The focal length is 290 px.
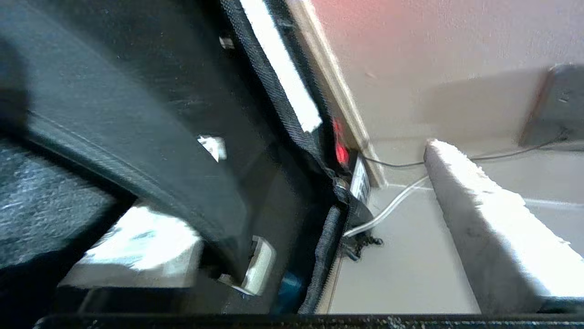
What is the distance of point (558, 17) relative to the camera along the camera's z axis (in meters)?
0.28

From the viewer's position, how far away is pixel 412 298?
0.61 meters

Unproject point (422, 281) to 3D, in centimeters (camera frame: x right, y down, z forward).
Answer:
(27.9, 24.3, 61.7)

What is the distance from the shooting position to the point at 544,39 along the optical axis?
308mm

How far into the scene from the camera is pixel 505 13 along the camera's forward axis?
11.89 inches

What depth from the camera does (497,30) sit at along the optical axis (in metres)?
0.32

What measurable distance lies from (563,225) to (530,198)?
0.07m

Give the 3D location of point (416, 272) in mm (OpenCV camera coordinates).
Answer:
(273, 228, 630)

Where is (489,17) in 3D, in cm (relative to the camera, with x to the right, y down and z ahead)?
(21.7, -16.3, 31.3)

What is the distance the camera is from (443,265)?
61.4 cm

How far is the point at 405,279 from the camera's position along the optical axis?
0.63 metres

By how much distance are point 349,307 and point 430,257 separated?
20.8 centimetres

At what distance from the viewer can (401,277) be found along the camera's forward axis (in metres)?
0.64

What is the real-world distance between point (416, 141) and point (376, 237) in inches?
9.87

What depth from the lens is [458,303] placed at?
0.57 m
